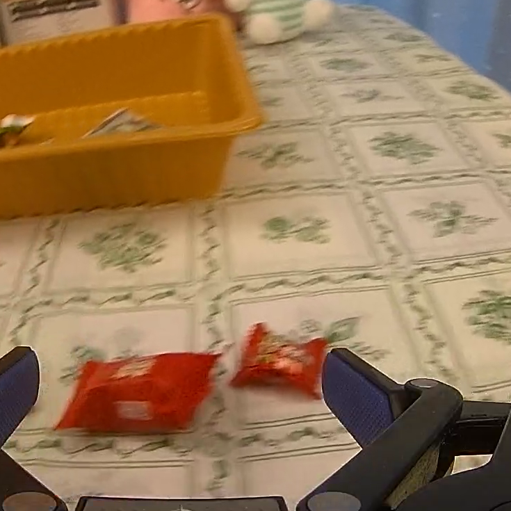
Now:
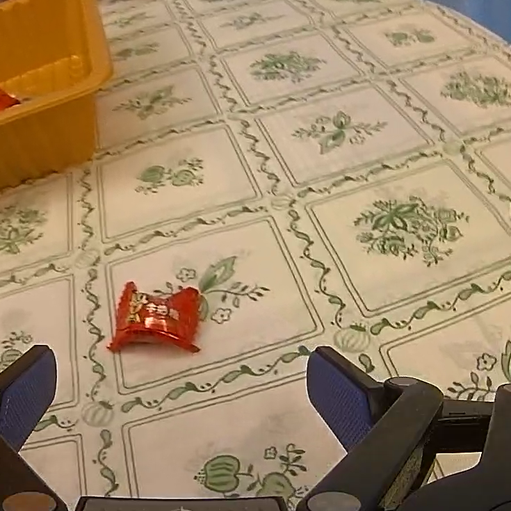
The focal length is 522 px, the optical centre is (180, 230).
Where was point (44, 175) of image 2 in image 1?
[165, 202]
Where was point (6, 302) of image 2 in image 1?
[119, 318]
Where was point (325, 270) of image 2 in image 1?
[437, 344]
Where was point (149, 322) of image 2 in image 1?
[281, 364]
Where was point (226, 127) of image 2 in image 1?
[348, 194]
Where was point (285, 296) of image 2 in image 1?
[402, 361]
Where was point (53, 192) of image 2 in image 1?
[173, 221]
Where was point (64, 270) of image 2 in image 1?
[185, 298]
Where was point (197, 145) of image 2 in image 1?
[320, 205]
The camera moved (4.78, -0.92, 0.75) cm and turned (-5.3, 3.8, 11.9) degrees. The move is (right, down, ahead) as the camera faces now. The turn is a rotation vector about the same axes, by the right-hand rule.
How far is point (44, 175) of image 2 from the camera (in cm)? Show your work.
Same point in image 1: (165, 202)
Lens distortion: small
Corrected for the turn = (165, 202) rotated by (5.3, -3.8, -11.9) degrees = (120, 161)
Shift in x = 120 - 44 = 76 px
Pixels from centre = 120 - 180 = -60 px
Depth = (focal length * move right - pixels from centre * move ahead) / shift = (522 * 4.78 - (-60) * 0.75) / 76 = (2495.16 - (-45)) / 76 = 2540.16 / 76 = 33.4 cm
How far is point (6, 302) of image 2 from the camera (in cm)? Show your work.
Same point in image 1: (119, 318)
Lens distortion: too large to triangulate
Estimated depth ~ 25.2 cm
